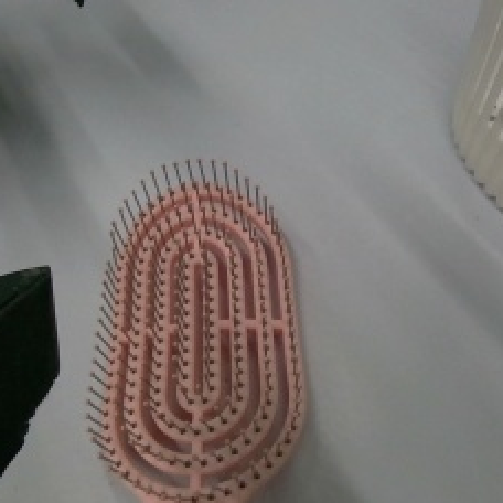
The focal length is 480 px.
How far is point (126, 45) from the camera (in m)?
0.289
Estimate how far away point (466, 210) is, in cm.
20.4
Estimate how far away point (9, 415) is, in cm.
6.9
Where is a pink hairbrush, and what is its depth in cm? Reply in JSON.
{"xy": [197, 402], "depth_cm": 15.8}
